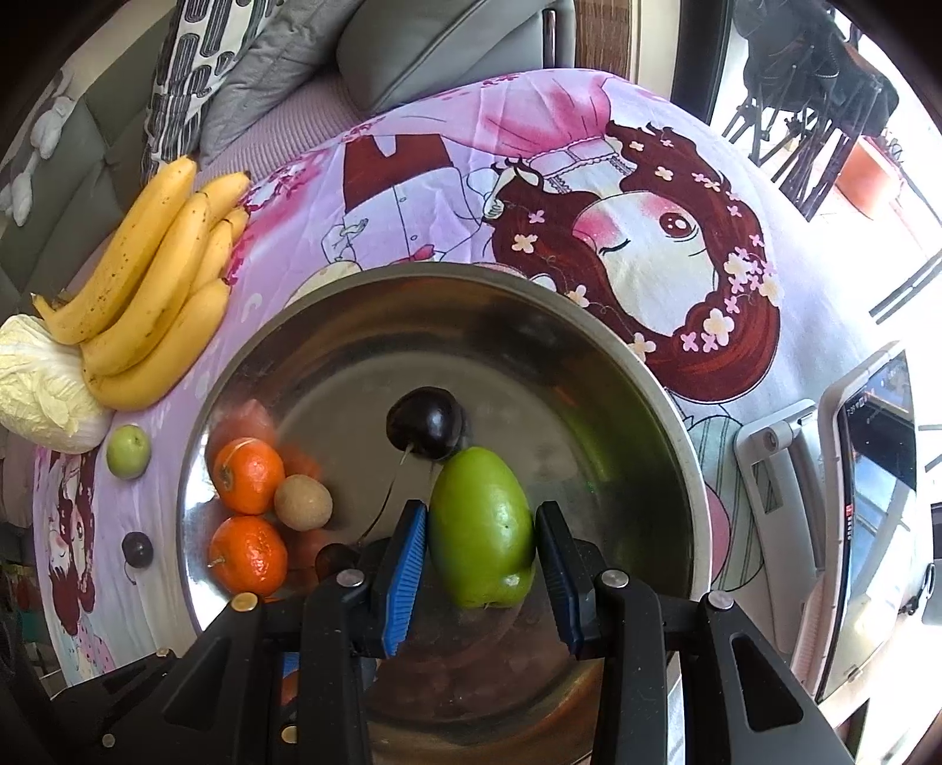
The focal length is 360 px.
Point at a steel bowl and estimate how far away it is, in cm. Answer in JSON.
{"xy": [551, 391], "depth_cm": 14.1}
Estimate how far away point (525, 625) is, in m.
0.126
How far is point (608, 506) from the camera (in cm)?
12.8
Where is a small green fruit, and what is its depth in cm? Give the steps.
Pixel: (482, 548)
Edge pixels: (428, 528), (532, 525)
Span in the image = √((532 - 428)² + (528 - 525)²) = 104 px
Actual span ≈ 3.2 cm
Distance from the camera = focal length · actual span / span in the image = 360 · 3.2 / 104 = 11.1 cm
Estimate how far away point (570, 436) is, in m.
0.139
